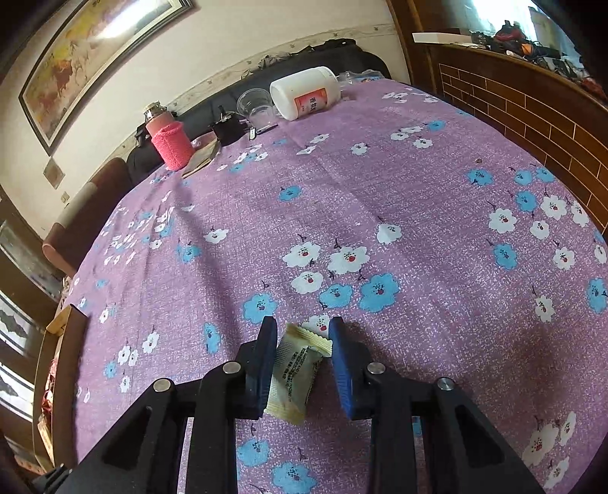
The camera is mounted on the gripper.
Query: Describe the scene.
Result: A black gripper is at the near end of a long table, with a small pale yellow packet between its fingers. The table has a purple floral cloth, with a white container, a clear cup and a pink item towards the far end. A framed picture hangs on the wall at the left, and a brick-patterned surface is at the right.
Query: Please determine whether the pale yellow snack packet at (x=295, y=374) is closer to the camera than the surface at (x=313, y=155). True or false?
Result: true
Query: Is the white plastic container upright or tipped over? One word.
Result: Tipped
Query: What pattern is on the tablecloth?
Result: White and blue flowers
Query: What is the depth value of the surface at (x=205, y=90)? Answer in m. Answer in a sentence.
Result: Measured from the camera, the surface at (x=205, y=90) is 1.17m away.
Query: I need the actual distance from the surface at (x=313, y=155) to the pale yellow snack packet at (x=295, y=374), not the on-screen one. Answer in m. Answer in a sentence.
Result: The surface at (x=313, y=155) and the pale yellow snack packet at (x=295, y=374) sit about 0.24m from each other.
